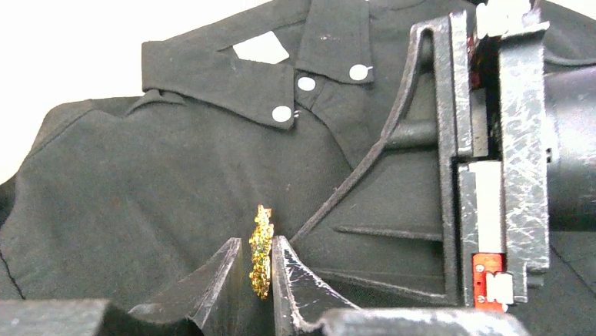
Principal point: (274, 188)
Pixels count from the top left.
Input: How far and in which direction is the tiny golden maple-leaf-shaped metal brooch from the gripper's fingertips? Give it as x, y, z in cm using camera axes x right, y down, z forward.
Output: (0.3, -0.4, 1.1)
Input: I'm trying to figure out where the collar is compared to the tips of the gripper fingers. Can you give me x, y, z in cm? The axes follow the camera: x right, y down, z forward.
Output: (-1.1, -9.1, 6.7)
